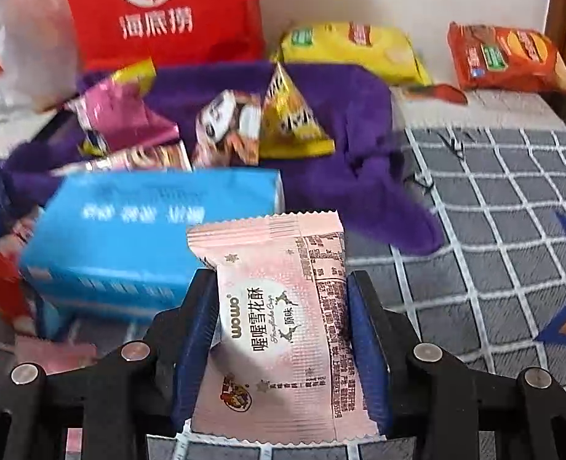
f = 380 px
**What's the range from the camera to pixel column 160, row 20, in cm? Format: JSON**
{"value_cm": 37}

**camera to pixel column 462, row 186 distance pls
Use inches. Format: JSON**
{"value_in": 11}

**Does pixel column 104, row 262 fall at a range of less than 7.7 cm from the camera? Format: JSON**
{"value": false}

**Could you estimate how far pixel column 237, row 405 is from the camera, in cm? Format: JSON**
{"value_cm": 10}

